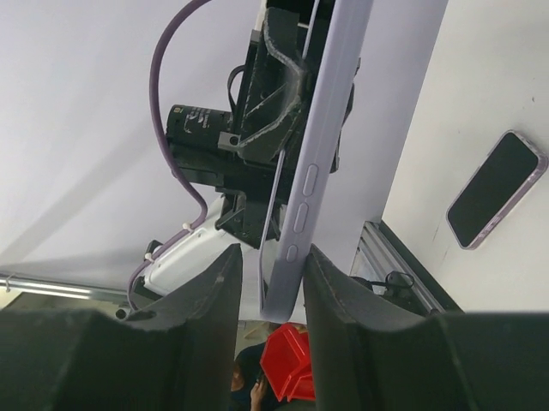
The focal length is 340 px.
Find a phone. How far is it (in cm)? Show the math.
Pixel: (496, 188)
Endpoints: (456, 240), (531, 143)
Size in the image = √((531 − 456)² + (240 − 143)²) = 123 px
Physical size ≈ 15.0 cm
Depth = focal length × physical size / size in the image = 340 × 15.0 / 123 = 41.5 cm
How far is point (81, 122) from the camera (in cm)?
72.3
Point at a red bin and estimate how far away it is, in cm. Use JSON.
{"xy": [287, 364], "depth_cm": 89.7}
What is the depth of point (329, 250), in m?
0.864
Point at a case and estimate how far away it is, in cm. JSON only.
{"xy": [322, 137], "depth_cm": 11.1}
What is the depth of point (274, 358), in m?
0.923
